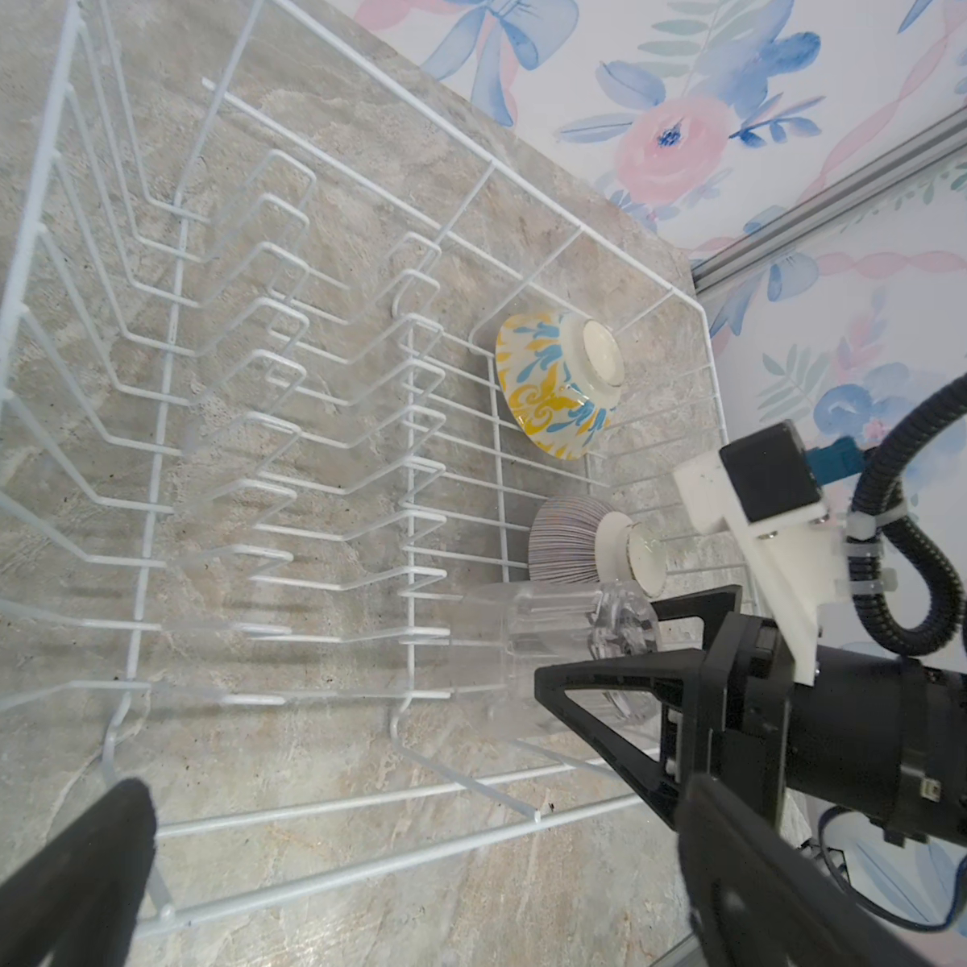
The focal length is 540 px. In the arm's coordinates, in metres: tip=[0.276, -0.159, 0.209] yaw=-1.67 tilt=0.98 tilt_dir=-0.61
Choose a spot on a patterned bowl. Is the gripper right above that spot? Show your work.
Patterned bowl: pixel (556, 350)
Going straight down, the gripper lands at: (151, 745)
Error right in the image: about 0.221 m
Error up in the image: about 0.242 m
Image right, in the arm's axes = (cos(yaw), sin(yaw)) = (cos(-1.67), sin(-1.67)) = (-0.099, -0.995)
Image up, in the arm's axes = (-sin(yaw), cos(yaw)) = (0.995, -0.099)
Move = error right * image right + error up * image up = 0.221 * (-0.099, -0.995) + 0.242 * (0.995, -0.099) = (0.219, -0.244) m
Target = tip + move = (0.276, -0.159) + (0.219, -0.244) = (0.495, -0.403) m
Length of the move = sqrt(0.219^2 + (-0.244)^2) = 0.328 m
Lined up (within 0.02 m)? 0.328 >= 0.02, so no
